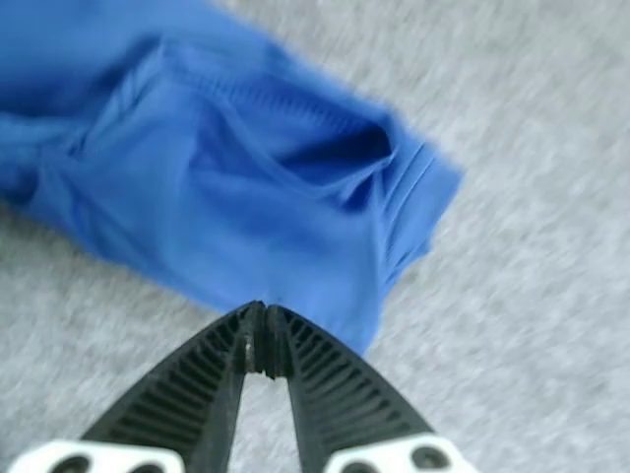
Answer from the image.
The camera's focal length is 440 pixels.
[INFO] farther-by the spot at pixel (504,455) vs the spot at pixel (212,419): 13 centimetres.
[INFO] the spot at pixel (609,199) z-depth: 25 centimetres.
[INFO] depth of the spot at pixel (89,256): 17 centimetres.
